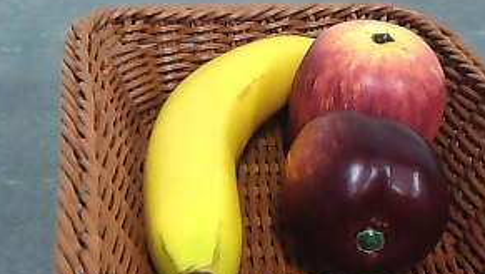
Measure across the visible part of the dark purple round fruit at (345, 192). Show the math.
Physical span: about 6.2 cm
Endpoints: (280, 192), (447, 192)
Span in the image = 447 - 280 = 167 px
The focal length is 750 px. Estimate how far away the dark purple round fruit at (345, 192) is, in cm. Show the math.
Depth = focal length * physical span / span in the image = 750 * 6.2 / 167 = 27.8 cm
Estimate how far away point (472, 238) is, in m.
0.315
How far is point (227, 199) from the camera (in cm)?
27.9
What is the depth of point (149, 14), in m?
0.390
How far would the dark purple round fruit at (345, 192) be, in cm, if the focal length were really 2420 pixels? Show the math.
Depth = focal length * physical span / span in the image = 2420 * 6.2 / 167 = 89.8 cm
